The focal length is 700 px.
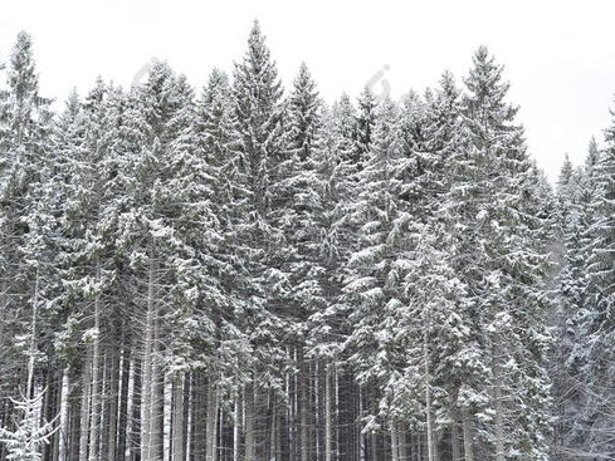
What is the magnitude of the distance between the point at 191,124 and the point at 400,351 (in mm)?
11405

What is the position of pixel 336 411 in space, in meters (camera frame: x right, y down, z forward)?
(1.32, 8.25, 31.98)

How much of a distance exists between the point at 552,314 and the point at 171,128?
23416 millimetres

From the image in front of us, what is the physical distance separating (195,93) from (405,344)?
1628cm

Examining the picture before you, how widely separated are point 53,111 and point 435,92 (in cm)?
1694

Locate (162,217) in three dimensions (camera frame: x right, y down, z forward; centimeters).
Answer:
(-523, -46, 2529)

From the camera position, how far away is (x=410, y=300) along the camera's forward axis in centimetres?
2563

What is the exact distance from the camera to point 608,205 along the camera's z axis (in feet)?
104

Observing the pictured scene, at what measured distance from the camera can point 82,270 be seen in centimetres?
2614

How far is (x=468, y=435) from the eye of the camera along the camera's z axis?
24.9 m

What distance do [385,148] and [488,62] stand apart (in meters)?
5.19

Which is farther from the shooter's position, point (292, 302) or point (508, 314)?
point (292, 302)

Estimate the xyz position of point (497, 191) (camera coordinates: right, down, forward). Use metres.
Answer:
(7.08, -1.45, 26.21)

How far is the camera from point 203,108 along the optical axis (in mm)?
27194

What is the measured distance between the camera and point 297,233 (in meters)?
29.7

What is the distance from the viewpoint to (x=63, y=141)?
31752 millimetres

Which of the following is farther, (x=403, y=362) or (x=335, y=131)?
(x=335, y=131)

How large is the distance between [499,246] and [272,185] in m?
9.99

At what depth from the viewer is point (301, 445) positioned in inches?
1246

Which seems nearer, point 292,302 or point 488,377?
point 488,377

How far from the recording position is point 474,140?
1052 inches
